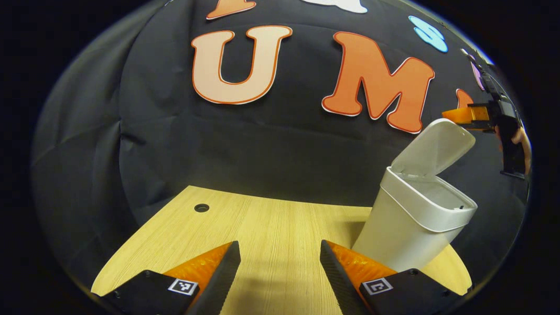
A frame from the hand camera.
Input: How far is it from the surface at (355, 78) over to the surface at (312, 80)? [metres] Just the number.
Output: 0.126
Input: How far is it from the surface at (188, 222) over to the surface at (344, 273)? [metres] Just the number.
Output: 0.521
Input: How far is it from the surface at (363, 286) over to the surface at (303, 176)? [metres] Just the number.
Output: 0.503
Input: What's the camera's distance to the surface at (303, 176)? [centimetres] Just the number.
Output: 55.9
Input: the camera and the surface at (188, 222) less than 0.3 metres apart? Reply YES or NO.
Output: NO
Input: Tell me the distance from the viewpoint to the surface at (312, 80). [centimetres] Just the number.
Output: 41.5
